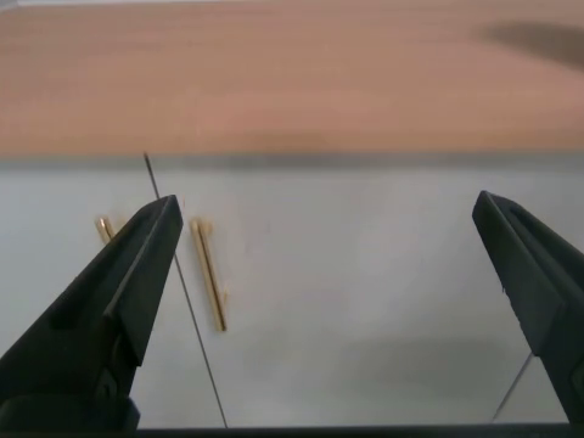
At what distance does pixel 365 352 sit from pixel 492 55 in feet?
1.246

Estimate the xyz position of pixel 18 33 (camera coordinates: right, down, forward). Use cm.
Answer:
(-40.4, -27.4, 58.5)

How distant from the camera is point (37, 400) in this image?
62 millimetres

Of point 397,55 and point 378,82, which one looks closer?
point 378,82

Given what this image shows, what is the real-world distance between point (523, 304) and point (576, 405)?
0.083 feet

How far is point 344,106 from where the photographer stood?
31.8 cm

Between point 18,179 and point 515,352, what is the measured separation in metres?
0.569

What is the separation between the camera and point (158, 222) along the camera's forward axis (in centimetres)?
11.3

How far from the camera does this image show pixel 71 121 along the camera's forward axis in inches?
12.28

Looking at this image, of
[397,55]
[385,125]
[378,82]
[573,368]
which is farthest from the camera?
[397,55]

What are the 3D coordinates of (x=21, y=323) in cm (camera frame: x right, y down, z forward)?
(-31.7, 12.2, 46.0)

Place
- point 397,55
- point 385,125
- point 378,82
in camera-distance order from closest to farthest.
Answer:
point 385,125, point 378,82, point 397,55

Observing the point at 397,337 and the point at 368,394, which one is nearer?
the point at 397,337

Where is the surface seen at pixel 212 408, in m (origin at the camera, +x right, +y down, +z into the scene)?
(-0.123, 0.293, 0.606)

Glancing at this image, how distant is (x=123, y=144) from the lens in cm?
29.7

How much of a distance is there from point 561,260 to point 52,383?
0.111 meters

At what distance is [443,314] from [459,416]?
0.928 ft

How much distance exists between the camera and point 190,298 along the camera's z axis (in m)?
0.428

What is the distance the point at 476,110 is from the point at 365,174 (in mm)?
100

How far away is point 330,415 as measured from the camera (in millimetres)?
614

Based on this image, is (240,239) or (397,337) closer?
(240,239)

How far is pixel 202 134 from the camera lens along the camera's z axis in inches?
11.49

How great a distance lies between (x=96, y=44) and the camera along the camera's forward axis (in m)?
0.513
